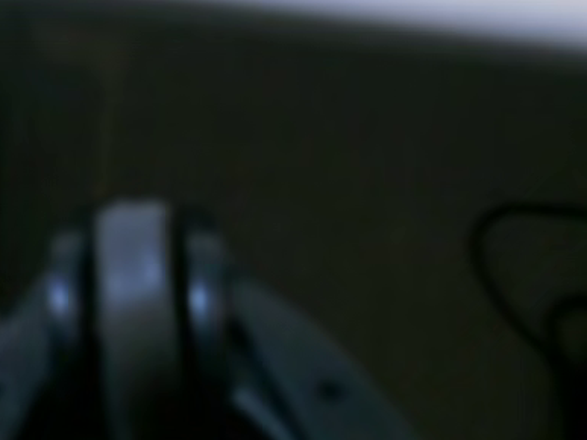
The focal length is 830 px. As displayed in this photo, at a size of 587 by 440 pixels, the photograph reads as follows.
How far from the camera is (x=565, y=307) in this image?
2.029 feet

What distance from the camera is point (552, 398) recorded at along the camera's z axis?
0.608 metres

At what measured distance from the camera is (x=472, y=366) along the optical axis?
0.596 meters

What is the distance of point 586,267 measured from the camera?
0.626m

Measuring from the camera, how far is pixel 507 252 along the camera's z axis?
610 millimetres

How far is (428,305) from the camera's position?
0.592 meters
